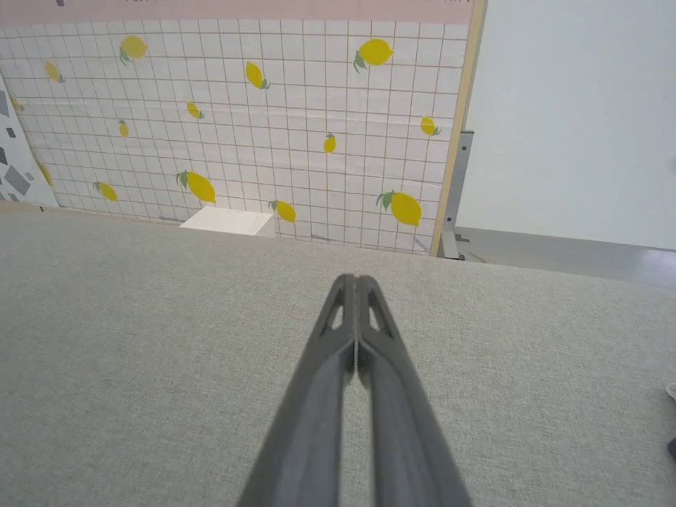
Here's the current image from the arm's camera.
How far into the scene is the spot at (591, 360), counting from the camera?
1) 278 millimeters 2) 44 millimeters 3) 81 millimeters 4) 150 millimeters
1
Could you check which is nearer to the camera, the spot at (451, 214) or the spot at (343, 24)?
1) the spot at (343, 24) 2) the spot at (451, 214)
1
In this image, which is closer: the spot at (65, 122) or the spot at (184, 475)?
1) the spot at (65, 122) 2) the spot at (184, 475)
2
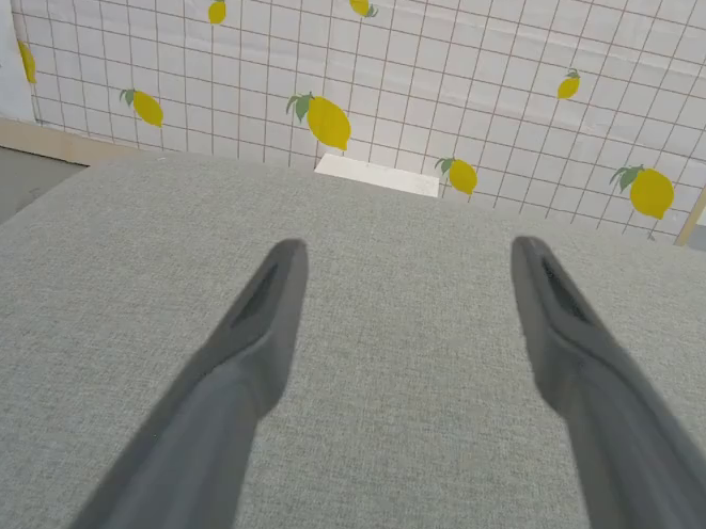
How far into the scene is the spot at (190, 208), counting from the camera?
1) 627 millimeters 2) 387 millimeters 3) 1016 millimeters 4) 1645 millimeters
2
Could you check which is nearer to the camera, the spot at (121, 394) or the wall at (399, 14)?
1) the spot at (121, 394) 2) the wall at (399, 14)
1
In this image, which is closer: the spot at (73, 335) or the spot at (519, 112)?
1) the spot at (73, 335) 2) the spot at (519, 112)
1
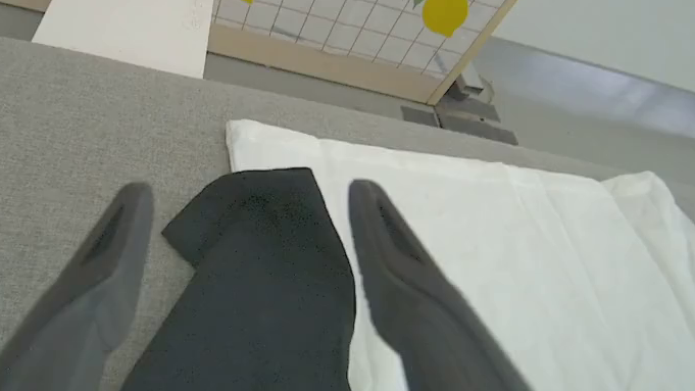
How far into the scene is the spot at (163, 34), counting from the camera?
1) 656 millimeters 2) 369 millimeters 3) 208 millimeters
1
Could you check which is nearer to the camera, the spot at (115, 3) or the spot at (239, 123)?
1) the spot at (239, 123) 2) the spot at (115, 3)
1
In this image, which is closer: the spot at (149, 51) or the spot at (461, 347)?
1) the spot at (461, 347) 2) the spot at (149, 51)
1
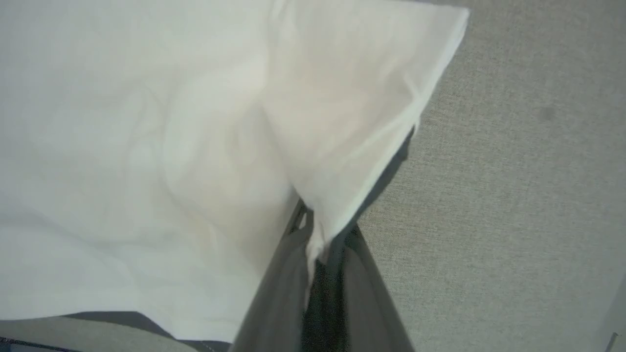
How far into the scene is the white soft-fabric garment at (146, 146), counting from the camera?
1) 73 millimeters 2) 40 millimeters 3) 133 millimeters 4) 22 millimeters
3
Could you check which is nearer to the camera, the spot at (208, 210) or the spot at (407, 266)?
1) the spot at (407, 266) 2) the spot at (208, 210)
2
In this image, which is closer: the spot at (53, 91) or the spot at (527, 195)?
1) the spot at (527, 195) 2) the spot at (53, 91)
2
